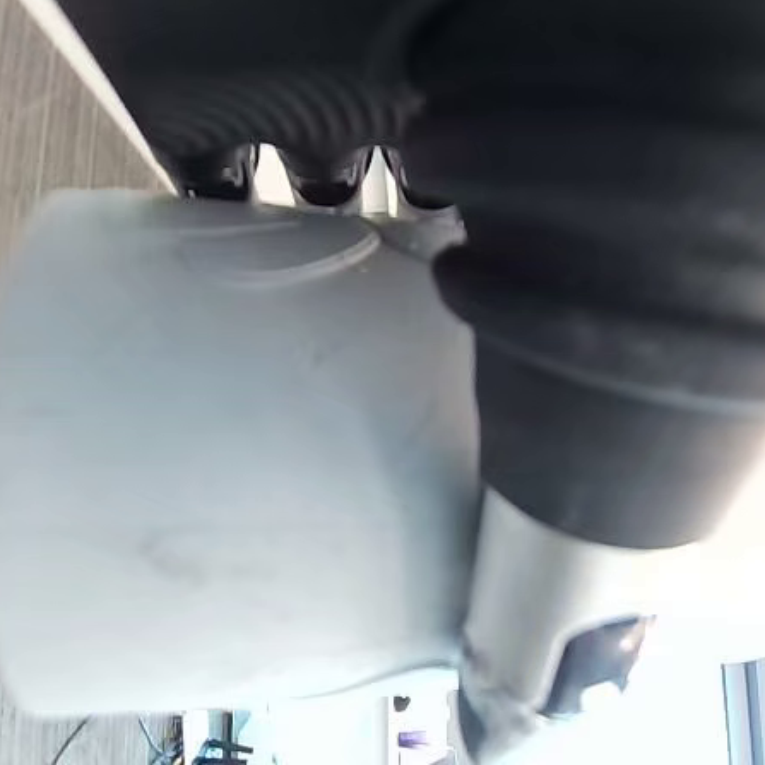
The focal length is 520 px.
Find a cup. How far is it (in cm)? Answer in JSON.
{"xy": [211, 507], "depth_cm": 7.7}
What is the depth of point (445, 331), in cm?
8.4
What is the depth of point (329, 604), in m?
0.082
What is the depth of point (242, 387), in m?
0.081
